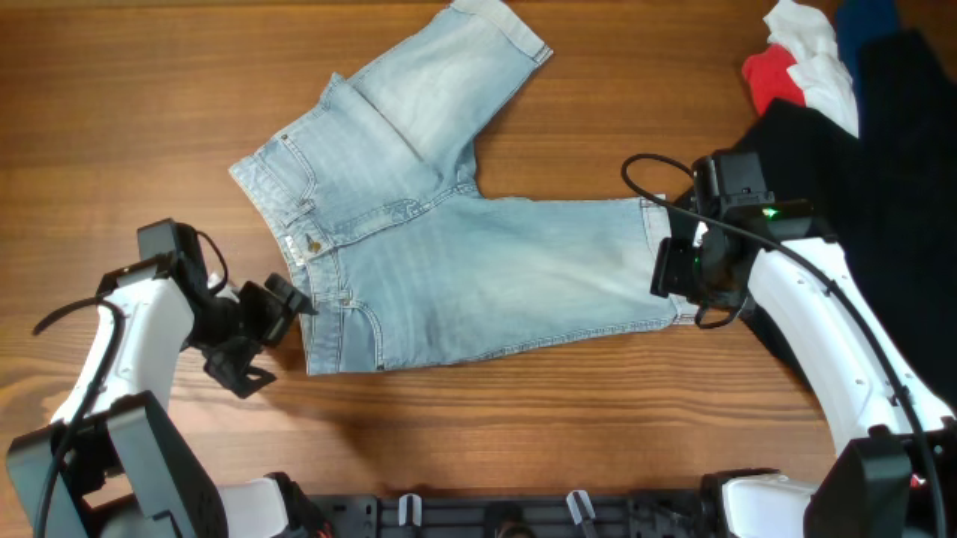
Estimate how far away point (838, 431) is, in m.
0.466
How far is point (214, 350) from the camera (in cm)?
72.8
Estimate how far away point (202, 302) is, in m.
0.652
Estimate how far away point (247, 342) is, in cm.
75.0
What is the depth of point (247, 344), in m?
0.751
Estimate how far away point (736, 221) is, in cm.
58.6
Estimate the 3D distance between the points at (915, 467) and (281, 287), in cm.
63.2
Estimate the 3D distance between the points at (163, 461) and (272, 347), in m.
0.356
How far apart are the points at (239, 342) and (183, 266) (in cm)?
14.1
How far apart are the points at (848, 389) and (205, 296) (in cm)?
54.7
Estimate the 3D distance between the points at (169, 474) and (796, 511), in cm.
46.2
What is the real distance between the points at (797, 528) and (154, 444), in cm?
47.7
